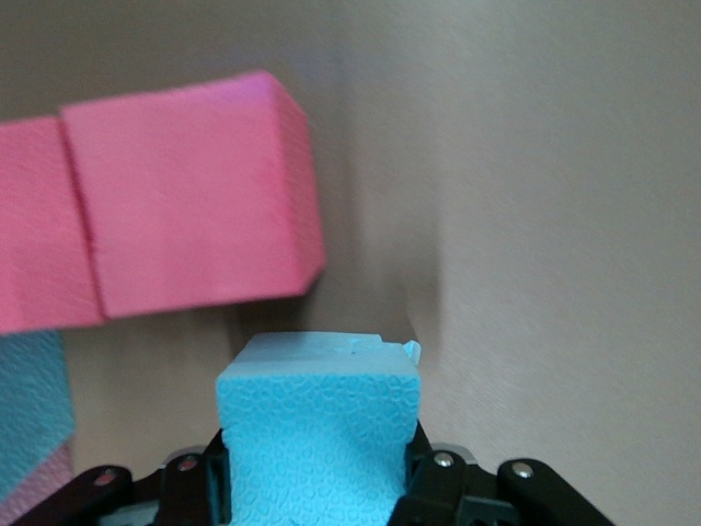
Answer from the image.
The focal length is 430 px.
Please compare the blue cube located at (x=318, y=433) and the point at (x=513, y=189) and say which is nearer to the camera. The blue cube located at (x=318, y=433) is nearer.
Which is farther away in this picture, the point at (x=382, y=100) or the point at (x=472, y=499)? The point at (x=382, y=100), by depth.
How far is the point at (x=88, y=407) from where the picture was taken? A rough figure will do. Somewhere near 0.19m.
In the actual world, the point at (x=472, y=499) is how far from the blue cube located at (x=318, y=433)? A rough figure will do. That's roughly 0.05m.
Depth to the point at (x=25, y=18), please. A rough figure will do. Depth: 0.17m.
